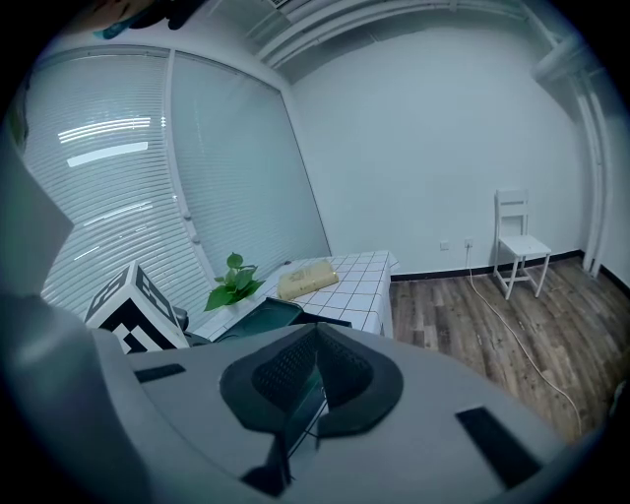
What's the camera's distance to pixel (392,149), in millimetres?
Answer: 1117 millimetres
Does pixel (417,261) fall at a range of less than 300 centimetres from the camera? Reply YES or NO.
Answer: YES
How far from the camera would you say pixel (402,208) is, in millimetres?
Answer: 1284 millimetres
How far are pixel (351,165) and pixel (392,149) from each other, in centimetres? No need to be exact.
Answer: 41 centimetres
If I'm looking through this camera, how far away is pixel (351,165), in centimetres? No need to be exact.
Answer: 127 centimetres
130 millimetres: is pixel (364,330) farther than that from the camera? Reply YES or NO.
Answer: YES
